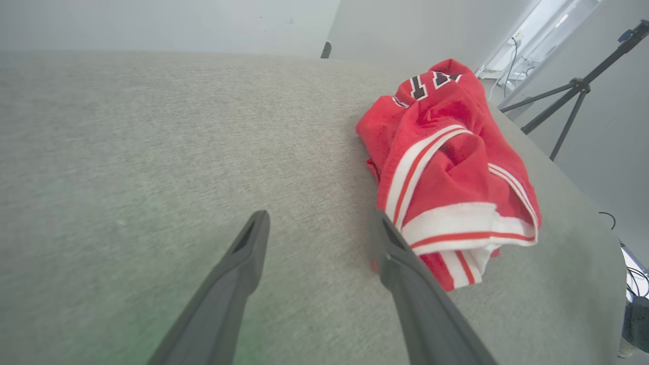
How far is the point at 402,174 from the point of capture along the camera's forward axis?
15.0 centimetres

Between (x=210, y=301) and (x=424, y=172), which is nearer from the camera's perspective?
(x=210, y=301)

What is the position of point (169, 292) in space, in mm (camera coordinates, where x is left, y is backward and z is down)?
(72, -115, 55)

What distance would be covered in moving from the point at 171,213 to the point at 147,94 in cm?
11.2

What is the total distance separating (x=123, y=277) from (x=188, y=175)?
0.065m

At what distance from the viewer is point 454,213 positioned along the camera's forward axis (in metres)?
0.135

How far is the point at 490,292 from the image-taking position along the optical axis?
18.6 centimetres

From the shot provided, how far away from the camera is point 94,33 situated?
33.5 cm

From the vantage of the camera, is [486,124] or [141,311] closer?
[141,311]

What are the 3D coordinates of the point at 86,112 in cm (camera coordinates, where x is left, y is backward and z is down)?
(15.9, -16.0, -4.3)

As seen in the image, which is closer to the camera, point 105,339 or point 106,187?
point 105,339

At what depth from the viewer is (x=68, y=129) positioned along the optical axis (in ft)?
0.485

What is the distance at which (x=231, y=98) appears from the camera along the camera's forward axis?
216 mm

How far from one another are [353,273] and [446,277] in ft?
0.179

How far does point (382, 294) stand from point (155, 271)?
0.125 meters

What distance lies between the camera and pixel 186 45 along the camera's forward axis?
0.419m

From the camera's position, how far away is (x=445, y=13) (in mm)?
792

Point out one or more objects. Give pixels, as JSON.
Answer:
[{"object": "tripod", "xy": [574, 89]}]
